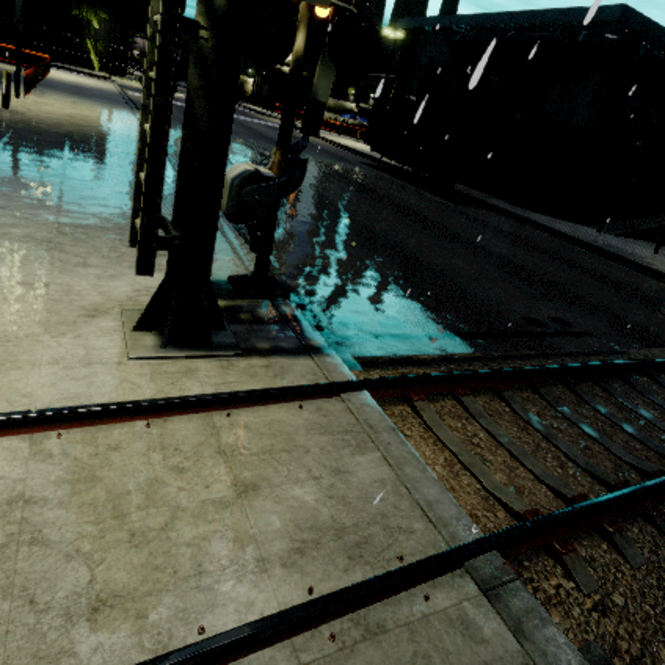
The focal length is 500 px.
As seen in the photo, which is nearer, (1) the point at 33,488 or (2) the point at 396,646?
(2) the point at 396,646

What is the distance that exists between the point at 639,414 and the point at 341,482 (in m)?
4.67

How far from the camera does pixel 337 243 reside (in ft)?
38.3

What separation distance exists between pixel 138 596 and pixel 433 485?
2.19 m

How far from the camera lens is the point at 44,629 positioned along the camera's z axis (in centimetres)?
281

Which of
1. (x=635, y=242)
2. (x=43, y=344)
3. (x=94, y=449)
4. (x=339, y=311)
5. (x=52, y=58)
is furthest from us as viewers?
(x=52, y=58)

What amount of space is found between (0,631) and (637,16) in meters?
30.1

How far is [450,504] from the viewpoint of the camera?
13.1ft

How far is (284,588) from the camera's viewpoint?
3.18m

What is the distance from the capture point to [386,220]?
51.3 ft

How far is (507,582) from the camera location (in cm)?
343

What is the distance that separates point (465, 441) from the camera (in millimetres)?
5135

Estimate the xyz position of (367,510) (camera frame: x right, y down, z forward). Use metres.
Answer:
(0.29, 1.29, 3.84)

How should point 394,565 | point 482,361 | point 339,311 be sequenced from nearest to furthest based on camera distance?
point 394,565, point 482,361, point 339,311

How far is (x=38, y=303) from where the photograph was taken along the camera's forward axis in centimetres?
578

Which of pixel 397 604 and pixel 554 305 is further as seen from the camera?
pixel 554 305

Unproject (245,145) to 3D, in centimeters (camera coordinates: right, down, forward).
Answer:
(-433, -974, 2587)

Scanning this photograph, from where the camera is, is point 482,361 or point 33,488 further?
point 482,361

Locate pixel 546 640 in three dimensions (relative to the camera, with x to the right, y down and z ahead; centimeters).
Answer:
(131, 184, 308)

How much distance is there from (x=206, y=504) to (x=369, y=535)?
113 centimetres

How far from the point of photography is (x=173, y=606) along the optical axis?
299 cm

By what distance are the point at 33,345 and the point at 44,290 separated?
4.22 ft

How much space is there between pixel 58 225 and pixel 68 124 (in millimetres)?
11432
